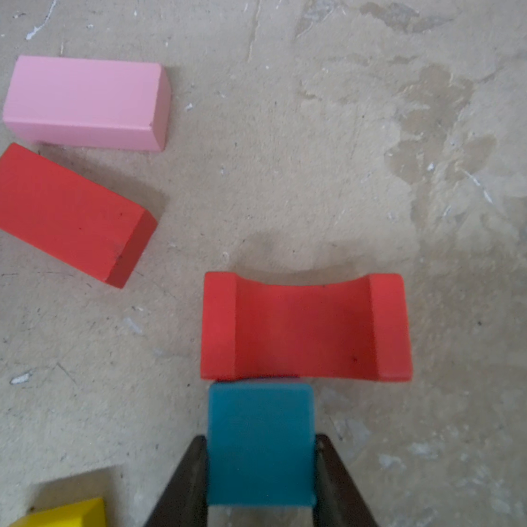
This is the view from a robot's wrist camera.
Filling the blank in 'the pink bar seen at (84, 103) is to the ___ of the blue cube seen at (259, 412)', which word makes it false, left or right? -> right
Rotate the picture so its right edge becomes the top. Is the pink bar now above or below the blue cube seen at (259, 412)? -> below
